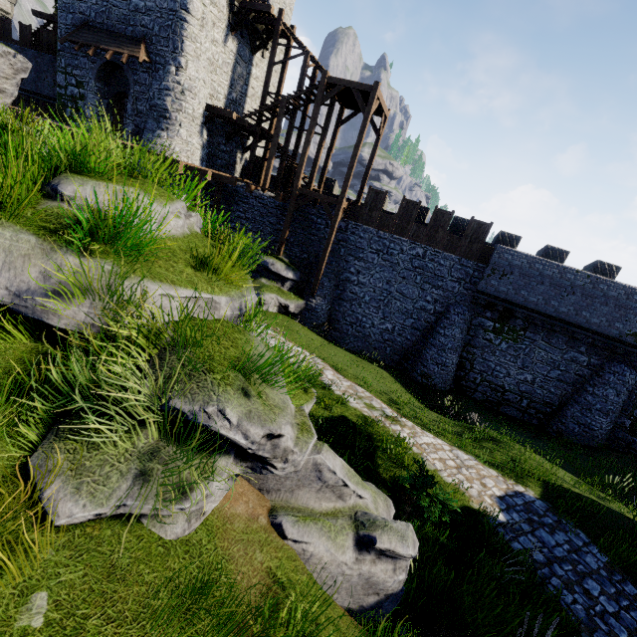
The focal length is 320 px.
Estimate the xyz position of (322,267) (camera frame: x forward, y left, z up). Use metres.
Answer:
(19.80, -0.28, 3.19)

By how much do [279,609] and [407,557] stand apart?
6.14ft

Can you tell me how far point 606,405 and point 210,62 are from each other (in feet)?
94.1

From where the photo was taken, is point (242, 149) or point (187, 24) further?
point (242, 149)

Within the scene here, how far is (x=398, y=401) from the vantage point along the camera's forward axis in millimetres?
14539

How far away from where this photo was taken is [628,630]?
21.1 ft

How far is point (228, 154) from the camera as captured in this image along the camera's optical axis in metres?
22.8

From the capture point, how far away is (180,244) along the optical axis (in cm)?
494

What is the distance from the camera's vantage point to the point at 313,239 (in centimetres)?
2086

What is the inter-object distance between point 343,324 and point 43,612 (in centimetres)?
1993

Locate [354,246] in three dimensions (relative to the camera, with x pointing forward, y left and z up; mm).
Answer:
(20047, -2287, 4542)

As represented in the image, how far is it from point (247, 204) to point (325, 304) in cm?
816

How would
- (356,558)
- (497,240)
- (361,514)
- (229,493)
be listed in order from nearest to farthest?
(229,493) → (356,558) → (361,514) → (497,240)

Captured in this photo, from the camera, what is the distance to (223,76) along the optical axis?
1997 centimetres

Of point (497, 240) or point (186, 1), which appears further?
point (497, 240)

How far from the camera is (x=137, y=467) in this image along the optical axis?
2611 millimetres

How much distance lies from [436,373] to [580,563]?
11330 millimetres

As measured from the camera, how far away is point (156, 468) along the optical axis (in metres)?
2.67

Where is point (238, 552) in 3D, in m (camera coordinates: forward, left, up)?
(3.09, 0.78, -2.28)

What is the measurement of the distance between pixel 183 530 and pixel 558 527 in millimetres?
10167

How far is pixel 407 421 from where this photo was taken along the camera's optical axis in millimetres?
11211

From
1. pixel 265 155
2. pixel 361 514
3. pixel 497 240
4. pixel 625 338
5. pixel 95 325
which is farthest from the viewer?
pixel 265 155
